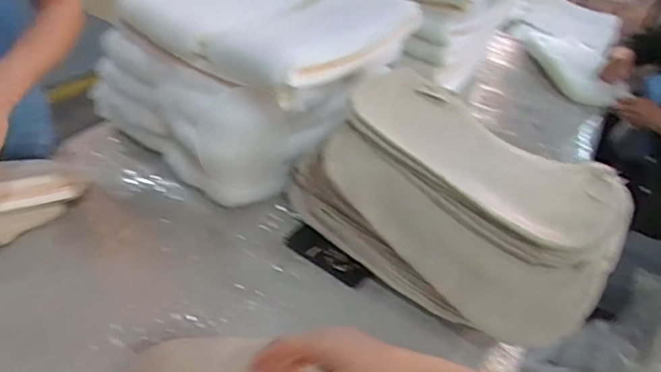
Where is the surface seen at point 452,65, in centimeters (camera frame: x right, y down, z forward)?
(31.6, -31.3, 130.9)

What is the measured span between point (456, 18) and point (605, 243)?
68.5 cm

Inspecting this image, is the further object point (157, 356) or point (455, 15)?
point (455, 15)

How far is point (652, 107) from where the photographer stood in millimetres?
1431

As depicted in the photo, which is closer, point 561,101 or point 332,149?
point 332,149

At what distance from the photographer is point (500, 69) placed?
1.70m

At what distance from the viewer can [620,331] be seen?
1.39 meters

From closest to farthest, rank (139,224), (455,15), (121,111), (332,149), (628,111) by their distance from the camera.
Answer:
(332,149), (139,224), (121,111), (455,15), (628,111)

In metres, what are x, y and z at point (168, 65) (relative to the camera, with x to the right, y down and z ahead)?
(-0.299, -0.222, 0.931)

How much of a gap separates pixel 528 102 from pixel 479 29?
0.38m

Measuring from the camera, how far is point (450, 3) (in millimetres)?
1198

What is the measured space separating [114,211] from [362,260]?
19.04 inches

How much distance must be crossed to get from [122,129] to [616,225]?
961 mm

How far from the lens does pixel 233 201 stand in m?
0.99

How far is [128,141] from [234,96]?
321 millimetres

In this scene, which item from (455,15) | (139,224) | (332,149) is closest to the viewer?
(332,149)

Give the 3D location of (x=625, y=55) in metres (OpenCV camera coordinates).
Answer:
(0.942, -0.417, 1.609)

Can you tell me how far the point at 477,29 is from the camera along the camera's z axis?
1.32 metres

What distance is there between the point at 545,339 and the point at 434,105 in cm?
44.4

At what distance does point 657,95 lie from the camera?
1588 millimetres

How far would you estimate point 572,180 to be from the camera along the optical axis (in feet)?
2.61

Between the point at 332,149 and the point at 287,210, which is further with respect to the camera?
the point at 287,210

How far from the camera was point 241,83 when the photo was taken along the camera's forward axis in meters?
0.91
